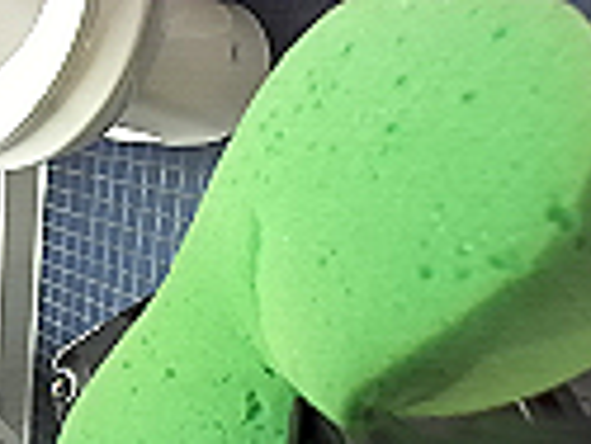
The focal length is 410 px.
Operator: How far is it from point [30, 181] over to point [35, 318]?
a: 66 cm b: 38 cm
Robot: b
Operator: Tell me the distance between the camera and point [115, 295].
a: 93 cm b: 45 cm
Robot: a
Operator: Which object has the greater depth, the blue small-tiled floor at [120, 224] or point [16, 394]?
a: the blue small-tiled floor at [120, 224] b: point [16, 394]
Robot: b
Operator: Which has the larger distance to the camera, point [172, 186] or point [248, 59]?
a: point [172, 186] b: point [248, 59]
Robot: a
Operator: Camera-to-point [59, 172] range?
a: 48 cm b: 99 cm
Robot: b
